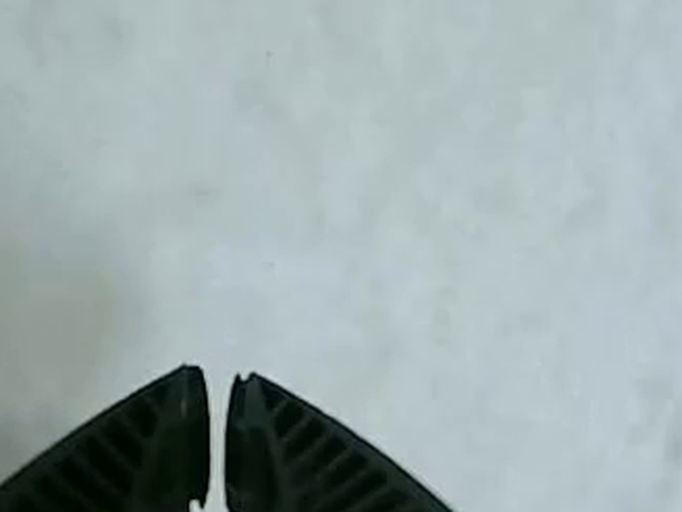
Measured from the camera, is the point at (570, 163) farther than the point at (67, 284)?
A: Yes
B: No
A

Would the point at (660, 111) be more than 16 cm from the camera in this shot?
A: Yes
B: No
A

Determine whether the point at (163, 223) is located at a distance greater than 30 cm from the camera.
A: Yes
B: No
B

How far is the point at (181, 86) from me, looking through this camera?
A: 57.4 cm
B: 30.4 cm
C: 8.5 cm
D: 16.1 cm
D

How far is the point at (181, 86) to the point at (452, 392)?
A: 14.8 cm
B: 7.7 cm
B

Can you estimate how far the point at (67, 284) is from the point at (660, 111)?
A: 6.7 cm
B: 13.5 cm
B

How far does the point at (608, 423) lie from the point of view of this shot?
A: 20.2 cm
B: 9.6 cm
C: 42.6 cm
A

